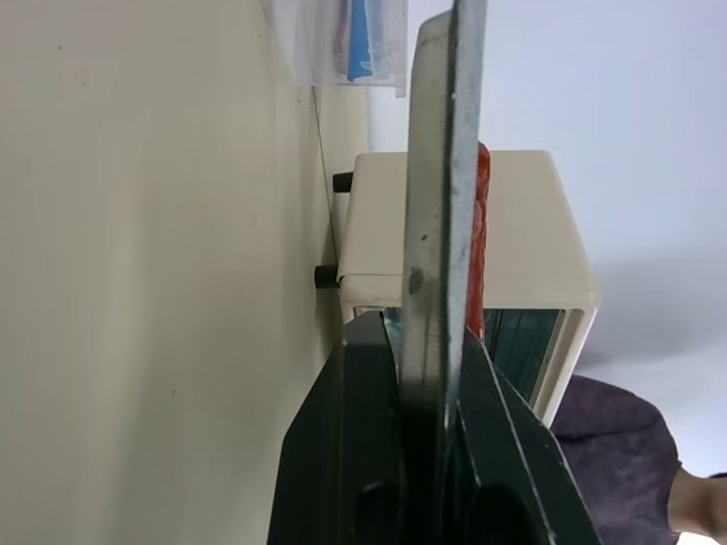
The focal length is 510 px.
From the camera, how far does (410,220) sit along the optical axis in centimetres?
6.1

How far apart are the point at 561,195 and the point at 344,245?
176mm

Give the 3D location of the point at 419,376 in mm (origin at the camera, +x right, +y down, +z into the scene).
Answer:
(7, 13, 61)

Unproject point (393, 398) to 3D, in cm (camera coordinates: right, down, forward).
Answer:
(0.4, 1.6, 6.4)

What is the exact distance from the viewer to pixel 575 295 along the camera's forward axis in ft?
1.107

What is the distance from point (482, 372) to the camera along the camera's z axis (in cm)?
7.0

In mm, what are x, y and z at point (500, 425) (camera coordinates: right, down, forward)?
(17, 19, 62)

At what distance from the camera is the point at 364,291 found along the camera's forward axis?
0.339m

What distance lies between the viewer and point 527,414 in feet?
0.215

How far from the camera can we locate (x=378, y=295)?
33.8 centimetres

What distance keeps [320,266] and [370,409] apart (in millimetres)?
299

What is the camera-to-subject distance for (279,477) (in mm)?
61

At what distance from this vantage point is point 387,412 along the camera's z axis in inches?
2.43

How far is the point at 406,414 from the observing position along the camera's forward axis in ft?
0.204
